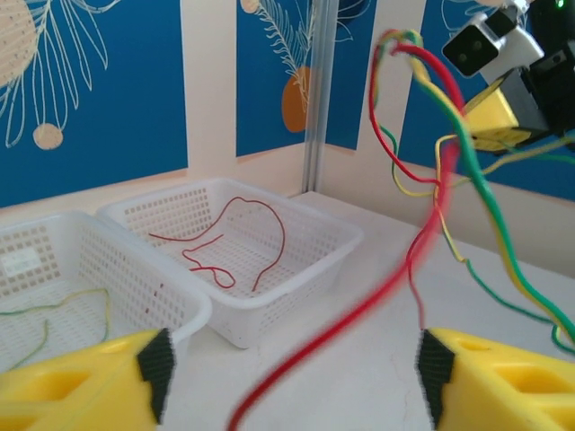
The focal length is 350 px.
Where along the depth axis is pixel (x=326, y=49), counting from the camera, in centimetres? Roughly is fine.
86
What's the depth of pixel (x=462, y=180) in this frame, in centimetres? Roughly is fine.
76
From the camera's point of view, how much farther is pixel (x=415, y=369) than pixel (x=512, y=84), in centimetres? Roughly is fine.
13
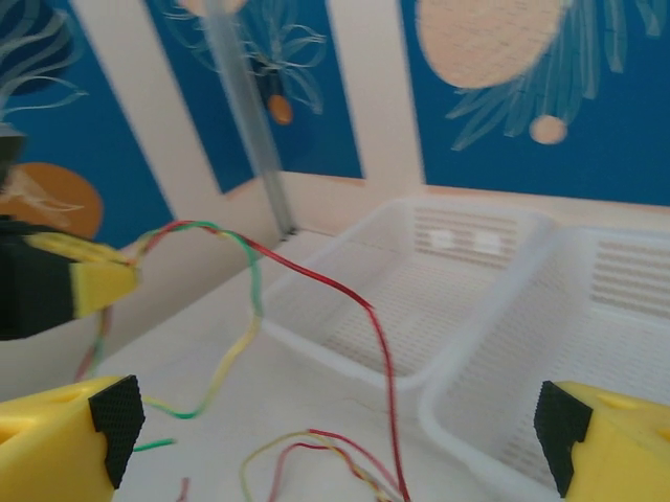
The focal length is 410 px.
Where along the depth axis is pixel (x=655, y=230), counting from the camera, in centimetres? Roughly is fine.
47
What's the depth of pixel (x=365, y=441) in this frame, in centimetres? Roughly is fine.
43
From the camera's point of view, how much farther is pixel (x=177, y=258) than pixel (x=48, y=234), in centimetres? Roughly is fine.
56
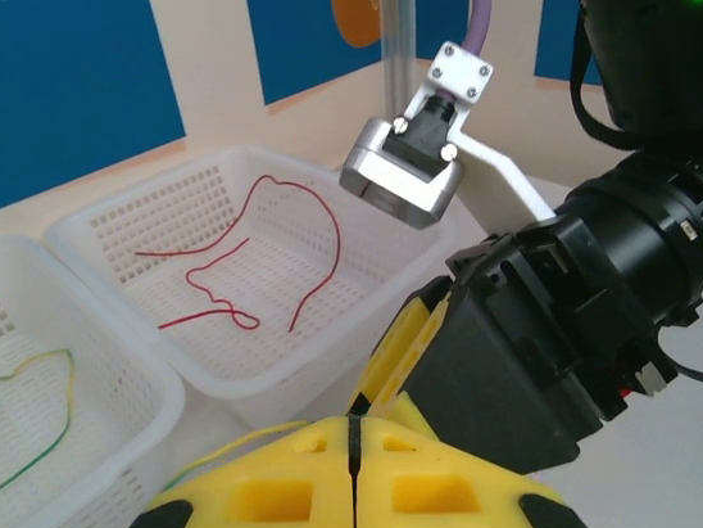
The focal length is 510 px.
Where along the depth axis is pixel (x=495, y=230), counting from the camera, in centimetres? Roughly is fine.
20
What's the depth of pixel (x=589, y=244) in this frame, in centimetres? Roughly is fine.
15
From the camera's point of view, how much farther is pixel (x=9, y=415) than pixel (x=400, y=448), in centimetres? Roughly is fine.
35
